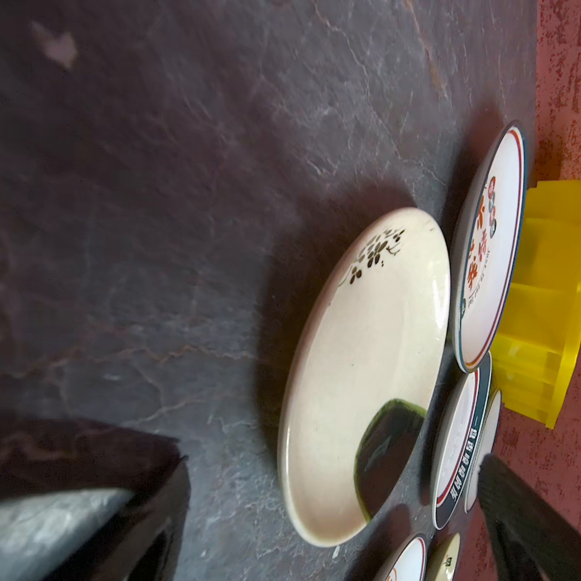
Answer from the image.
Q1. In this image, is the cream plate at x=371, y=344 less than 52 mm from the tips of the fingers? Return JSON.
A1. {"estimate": false}

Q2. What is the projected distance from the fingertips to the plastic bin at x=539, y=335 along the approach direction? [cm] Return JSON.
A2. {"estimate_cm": 24.6}

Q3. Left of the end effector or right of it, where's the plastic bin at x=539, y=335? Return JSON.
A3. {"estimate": "right"}

